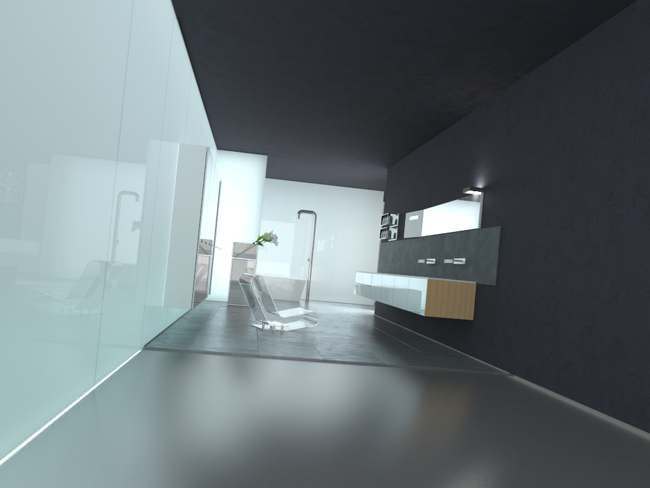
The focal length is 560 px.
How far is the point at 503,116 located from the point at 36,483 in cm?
714

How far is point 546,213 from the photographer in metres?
6.41

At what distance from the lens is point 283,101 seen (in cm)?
945

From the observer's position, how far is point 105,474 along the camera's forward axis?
8.95 ft

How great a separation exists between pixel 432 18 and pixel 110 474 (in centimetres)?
523

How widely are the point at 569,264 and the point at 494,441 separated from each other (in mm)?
2642

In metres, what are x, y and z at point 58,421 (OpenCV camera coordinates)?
(-1.64, 1.02, 3.48)

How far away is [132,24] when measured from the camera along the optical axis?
176 inches

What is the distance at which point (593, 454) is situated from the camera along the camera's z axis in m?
3.84

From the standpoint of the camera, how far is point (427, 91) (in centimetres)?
824

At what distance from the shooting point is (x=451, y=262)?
28.6ft

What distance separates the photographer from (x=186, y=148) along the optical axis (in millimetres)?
7611

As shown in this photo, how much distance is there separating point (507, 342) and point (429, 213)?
4026 millimetres

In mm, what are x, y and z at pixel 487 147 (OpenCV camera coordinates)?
(2389, -1591, 8257)

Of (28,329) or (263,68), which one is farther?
(263,68)

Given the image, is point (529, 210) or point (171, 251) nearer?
point (529, 210)

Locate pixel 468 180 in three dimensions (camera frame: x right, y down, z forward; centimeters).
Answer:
(227, -120, 888)

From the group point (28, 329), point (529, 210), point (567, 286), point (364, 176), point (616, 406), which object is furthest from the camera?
point (364, 176)

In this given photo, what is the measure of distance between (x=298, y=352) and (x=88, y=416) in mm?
3557

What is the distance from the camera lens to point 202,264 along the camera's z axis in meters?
8.48

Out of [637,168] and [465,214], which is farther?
[465,214]

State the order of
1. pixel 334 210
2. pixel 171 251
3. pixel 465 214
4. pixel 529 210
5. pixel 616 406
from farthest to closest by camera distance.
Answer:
pixel 334 210, pixel 465 214, pixel 171 251, pixel 529 210, pixel 616 406

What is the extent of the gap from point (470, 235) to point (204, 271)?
13.7ft
